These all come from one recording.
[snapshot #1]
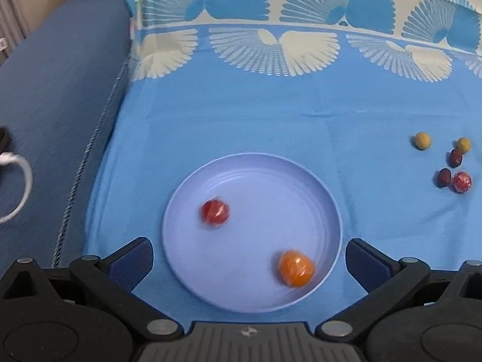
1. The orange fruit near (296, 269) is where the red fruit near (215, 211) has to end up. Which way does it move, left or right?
right
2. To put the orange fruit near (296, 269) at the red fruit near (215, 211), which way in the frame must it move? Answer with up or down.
up
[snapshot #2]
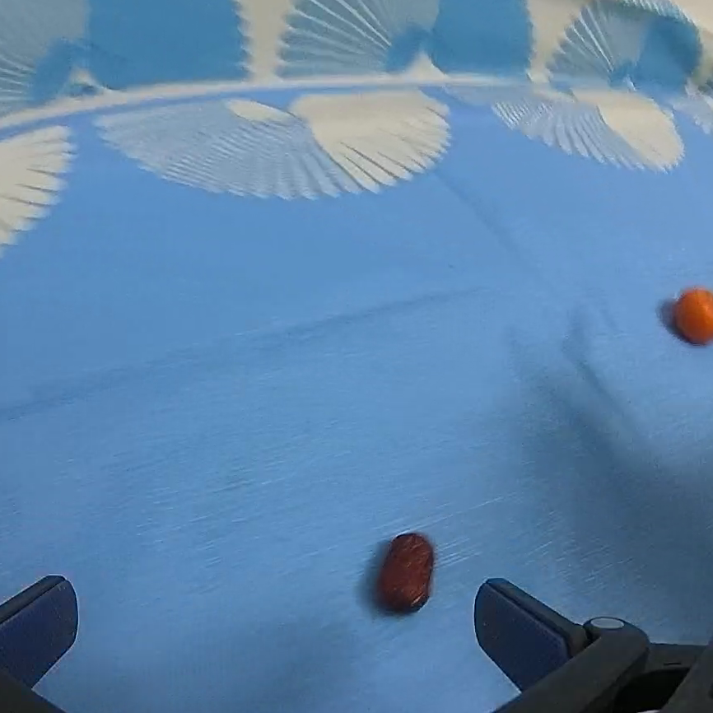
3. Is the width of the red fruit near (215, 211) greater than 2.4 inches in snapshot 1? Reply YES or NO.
NO
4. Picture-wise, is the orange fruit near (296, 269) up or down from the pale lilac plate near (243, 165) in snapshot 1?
down
